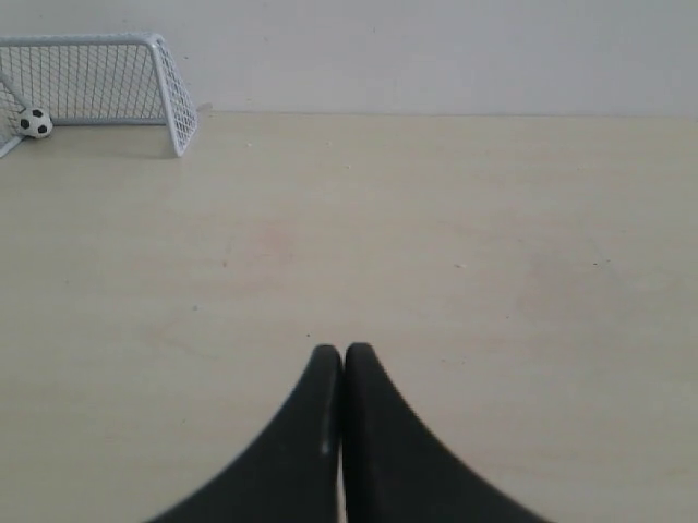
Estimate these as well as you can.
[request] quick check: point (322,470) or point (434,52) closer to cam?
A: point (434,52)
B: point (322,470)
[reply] B
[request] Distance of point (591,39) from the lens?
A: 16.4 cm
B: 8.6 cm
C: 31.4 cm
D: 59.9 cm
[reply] D
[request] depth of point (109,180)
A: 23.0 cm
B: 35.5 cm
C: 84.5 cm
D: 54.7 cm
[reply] D
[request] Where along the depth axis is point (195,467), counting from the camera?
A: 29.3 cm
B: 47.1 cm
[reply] A
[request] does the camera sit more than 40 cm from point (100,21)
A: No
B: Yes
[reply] B
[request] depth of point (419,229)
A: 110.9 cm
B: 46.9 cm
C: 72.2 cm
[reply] B
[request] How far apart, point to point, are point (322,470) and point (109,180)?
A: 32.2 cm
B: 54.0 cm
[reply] B
